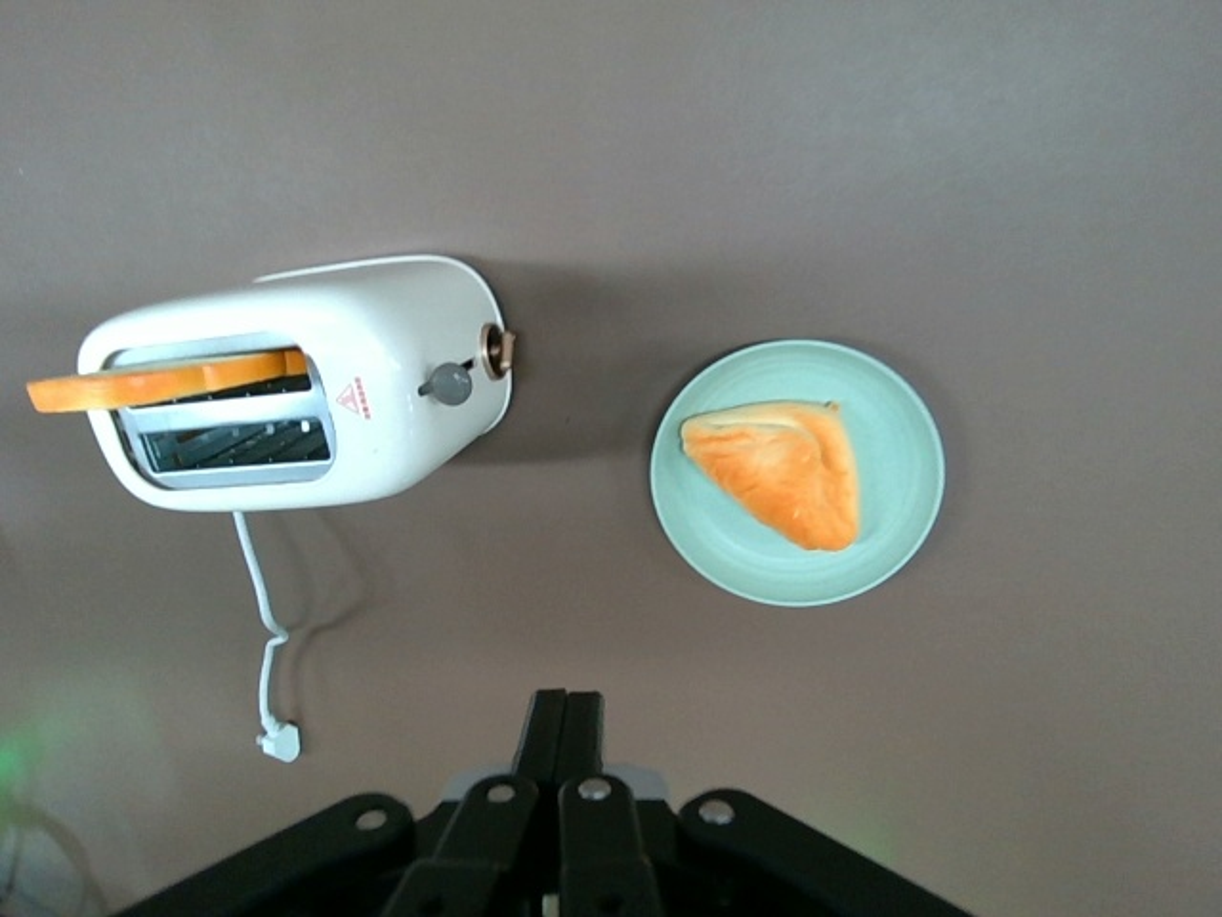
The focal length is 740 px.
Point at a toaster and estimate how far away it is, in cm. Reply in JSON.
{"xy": [396, 373], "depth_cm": 39.8}
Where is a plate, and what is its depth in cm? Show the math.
Location: (732, 549)
Endpoints: (652, 472), (944, 472)
Size in the image = 944 - 652 = 292 px
Real size ≈ 20.1 cm
Distance from the camera = focal length × real size / size in the image = 740 × 20.1 / 292 = 50.9 cm
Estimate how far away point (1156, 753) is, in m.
0.550
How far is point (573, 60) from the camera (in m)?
0.472
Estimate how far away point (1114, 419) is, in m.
0.478
